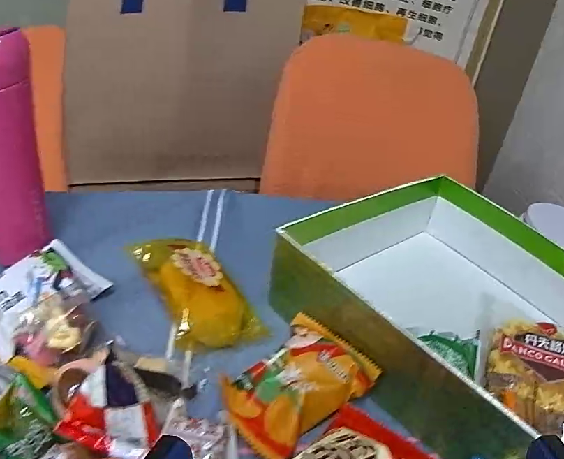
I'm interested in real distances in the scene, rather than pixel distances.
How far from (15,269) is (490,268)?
0.41m

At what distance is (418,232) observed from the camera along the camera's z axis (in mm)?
410

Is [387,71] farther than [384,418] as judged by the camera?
Yes

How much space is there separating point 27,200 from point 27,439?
202 mm

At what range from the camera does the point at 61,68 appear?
69.3 cm

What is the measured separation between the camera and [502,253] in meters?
0.35

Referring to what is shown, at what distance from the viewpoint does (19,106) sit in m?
0.27

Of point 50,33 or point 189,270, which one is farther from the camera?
point 50,33

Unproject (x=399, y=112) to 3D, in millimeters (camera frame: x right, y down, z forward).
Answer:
(181, -195, 660)

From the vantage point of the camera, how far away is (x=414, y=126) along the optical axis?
0.67 metres

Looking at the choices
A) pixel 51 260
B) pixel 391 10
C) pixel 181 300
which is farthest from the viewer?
pixel 391 10

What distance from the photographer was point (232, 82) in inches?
28.20

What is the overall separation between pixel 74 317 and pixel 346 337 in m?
0.17

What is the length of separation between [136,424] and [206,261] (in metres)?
0.13

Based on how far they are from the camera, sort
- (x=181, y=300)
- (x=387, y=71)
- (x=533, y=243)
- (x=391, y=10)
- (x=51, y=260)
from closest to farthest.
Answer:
(x=181, y=300), (x=51, y=260), (x=533, y=243), (x=387, y=71), (x=391, y=10)

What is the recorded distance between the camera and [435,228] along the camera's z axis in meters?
0.41

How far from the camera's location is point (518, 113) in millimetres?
954

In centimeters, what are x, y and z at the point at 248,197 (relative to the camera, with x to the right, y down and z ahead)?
(-3.5, -3.4, 44.8)

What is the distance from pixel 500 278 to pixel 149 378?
0.31 meters

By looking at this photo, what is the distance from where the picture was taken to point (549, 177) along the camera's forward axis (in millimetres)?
814

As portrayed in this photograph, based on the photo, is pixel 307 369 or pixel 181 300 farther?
pixel 181 300

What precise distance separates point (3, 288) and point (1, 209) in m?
0.07

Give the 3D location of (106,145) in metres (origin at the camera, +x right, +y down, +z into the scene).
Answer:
(-0.324, -0.164, 0.737)
